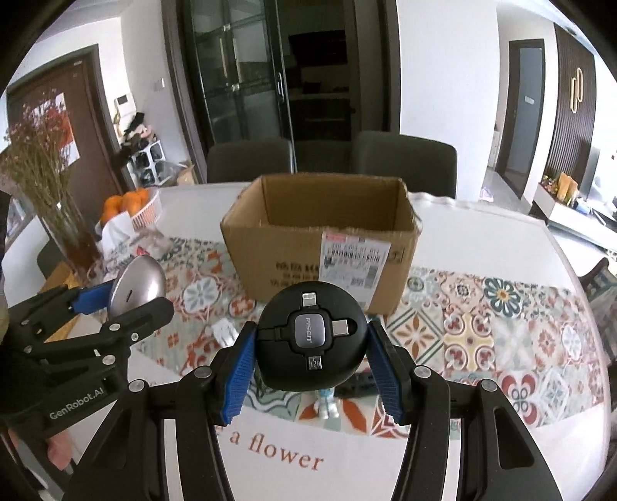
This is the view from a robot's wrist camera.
Between the small masked figurine at x=326, y=403 and the white table at x=501, y=239, the one closer to the camera is the small masked figurine.
The camera depth at the tiled runner at x=501, y=328 is 289 mm.
The camera sees the white charger at x=224, y=332 at a depth of 293 mm.
Along the camera's viewing axis, the spot at pixel x=451, y=199 is 562 mm out.
Measured in 3D, the distance from the tiled runner at x=501, y=328 to the white charger at x=224, y=332 is 430 mm.
Measured point to point, the white table at x=501, y=239 and the small masked figurine at x=326, y=403 are 534 mm apart.
From the viewpoint of this photo, the spot at pixel x=343, y=76 is 2381 mm away.
Taking the spot at pixel x=310, y=436 as the reference, the spot at pixel x=297, y=193 is farther away by 149 mm.
